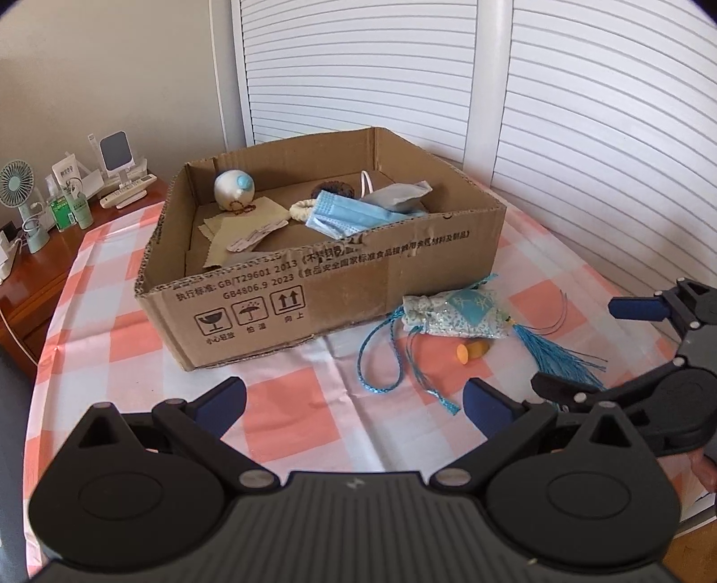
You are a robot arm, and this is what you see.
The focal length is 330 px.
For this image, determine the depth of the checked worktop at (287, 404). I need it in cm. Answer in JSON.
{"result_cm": 20.0}
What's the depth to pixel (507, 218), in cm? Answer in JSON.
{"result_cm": 34.6}
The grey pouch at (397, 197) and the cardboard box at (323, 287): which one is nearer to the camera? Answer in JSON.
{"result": "cardboard box"}
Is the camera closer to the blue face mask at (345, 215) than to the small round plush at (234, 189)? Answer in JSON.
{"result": true}
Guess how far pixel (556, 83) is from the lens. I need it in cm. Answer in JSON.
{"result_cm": 28.8}
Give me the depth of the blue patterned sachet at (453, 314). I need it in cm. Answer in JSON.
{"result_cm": 22.0}
